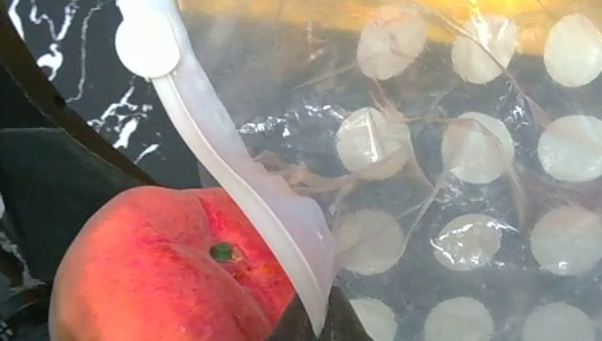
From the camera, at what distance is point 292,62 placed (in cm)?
16.9

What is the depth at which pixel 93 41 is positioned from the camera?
44.9cm

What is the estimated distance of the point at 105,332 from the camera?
0.14 metres

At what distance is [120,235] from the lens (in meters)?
0.15

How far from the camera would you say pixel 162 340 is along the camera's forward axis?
134 mm

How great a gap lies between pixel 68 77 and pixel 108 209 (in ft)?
1.09

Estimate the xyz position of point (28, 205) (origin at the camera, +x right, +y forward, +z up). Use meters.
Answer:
(-0.089, 0.195, -0.012)

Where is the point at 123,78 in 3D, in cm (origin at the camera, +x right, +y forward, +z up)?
(-13.0, 44.2, 6.6)

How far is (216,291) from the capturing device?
0.14 metres

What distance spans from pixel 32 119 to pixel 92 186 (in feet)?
0.09

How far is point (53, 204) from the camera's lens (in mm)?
194

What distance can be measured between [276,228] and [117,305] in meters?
0.05

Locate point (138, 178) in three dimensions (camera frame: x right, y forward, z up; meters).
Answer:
(-0.053, 0.194, -0.003)

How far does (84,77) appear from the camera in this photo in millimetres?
455

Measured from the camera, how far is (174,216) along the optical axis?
161 mm
